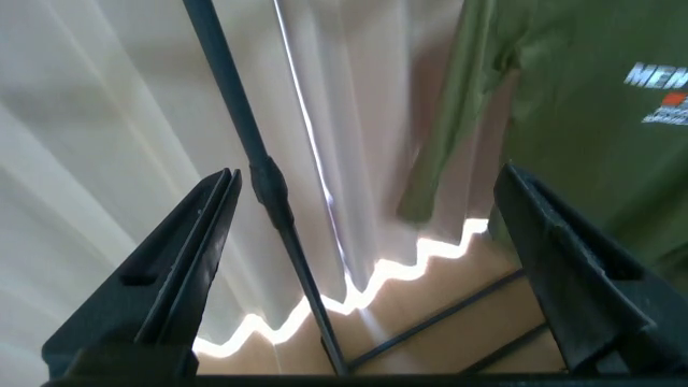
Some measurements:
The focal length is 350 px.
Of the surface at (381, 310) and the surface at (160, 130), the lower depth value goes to the surface at (160, 130).
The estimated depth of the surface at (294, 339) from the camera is 101.6 cm.
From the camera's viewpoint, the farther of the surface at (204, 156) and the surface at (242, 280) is the surface at (242, 280).
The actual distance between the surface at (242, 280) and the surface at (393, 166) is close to 42.7 cm.
